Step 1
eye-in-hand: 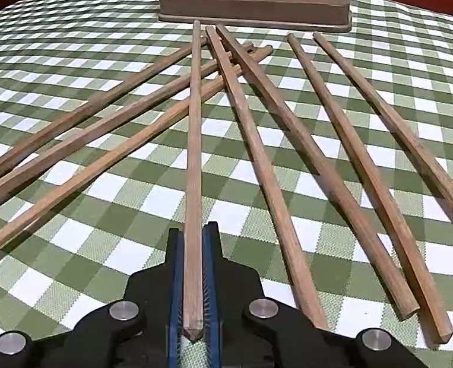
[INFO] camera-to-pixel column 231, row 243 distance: 13.4 cm
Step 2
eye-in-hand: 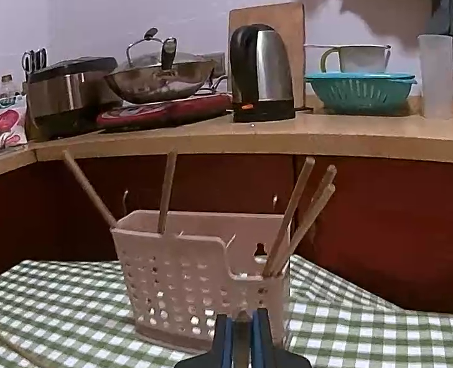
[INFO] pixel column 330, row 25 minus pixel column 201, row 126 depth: 20.8 cm
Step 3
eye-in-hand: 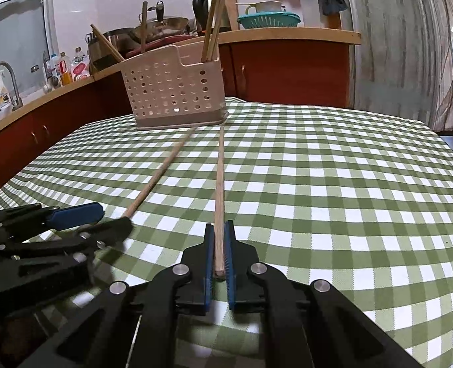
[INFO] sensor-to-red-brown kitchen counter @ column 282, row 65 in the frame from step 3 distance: 52.5 cm
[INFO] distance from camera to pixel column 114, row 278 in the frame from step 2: 58.3 cm
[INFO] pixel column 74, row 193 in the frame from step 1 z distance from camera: 15.7 cm
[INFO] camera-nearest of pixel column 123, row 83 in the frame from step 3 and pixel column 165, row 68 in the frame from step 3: Pixel column 165, row 68 in the frame from step 3
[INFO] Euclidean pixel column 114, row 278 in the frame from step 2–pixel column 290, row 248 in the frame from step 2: 37.3 cm
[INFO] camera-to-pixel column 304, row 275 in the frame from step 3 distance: 10.6 cm
